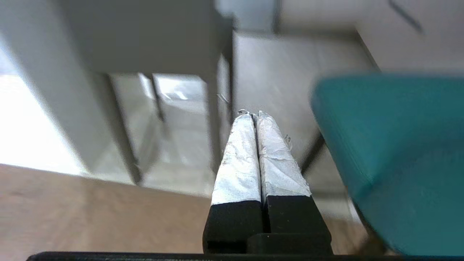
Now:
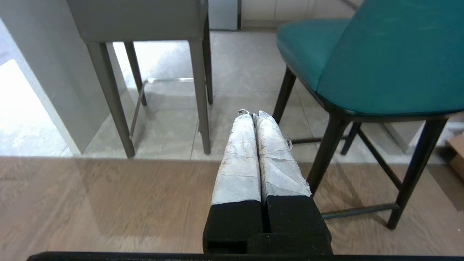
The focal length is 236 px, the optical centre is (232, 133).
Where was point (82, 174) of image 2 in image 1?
[87, 199]
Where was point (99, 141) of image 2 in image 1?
[110, 160]
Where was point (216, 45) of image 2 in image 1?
[245, 52]
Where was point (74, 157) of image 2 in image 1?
[82, 176]
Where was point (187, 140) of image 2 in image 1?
[200, 169]
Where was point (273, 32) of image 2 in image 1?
[312, 40]
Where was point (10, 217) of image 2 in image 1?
[9, 241]
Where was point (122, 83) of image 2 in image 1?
[142, 92]
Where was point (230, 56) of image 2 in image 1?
[260, 67]
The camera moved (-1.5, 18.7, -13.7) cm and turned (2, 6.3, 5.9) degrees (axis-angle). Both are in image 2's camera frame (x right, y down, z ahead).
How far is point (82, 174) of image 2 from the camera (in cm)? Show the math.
In image 1: (87, 199)
Lens distortion: small
With the camera's turn undone = (87, 199) rotated by (-2, -6.3, -5.9) degrees = (55, 231)
Disparity in y = 231 - 174 = 57 px
Pixels from centre = 231 - 133 = 98 px
Depth = (focal length · move down - pixels from centre · move ahead) / disparity = (236 · 18.7 - 98 · (-13.7)) / 57 = (4413.2 - (-1342.6)) / 57 = 5755.8 / 57 = 101.0 cm
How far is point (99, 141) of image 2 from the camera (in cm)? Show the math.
In image 1: (110, 160)
Lens distortion: small
With the camera's turn undone = (110, 160) rotated by (-2, -6.3, -5.9) degrees = (78, 185)
Disparity in y = 185 - 141 = 44 px
Pixels from centre = 185 - 133 = 52 px
Depth = (focal length · move down - pixels from centre · move ahead) / disparity = (236 · 18.7 - 52 · (-13.7)) / 44 = (4413.2 - (-712.4)) / 44 = 5125.6 / 44 = 116.5 cm
